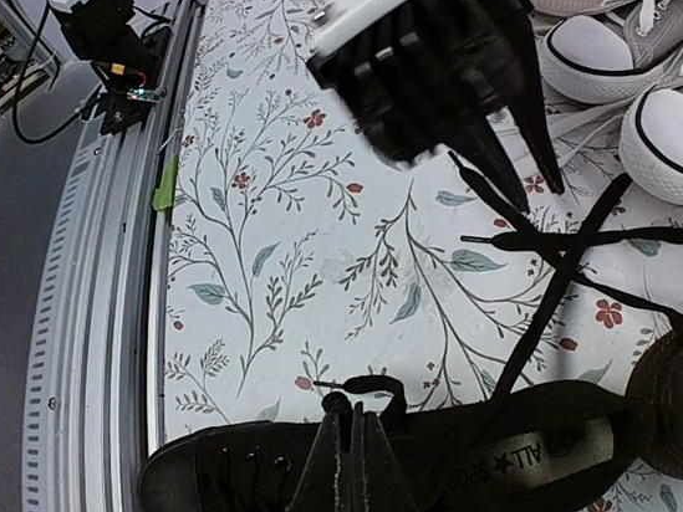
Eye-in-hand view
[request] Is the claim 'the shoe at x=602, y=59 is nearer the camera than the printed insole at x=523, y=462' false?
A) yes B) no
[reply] A
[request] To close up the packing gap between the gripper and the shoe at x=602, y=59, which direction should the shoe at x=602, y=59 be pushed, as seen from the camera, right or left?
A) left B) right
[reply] A
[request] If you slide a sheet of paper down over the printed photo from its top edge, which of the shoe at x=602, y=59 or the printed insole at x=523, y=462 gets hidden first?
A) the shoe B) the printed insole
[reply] A
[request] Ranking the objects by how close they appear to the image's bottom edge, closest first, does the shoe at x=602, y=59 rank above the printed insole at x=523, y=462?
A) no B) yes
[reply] A
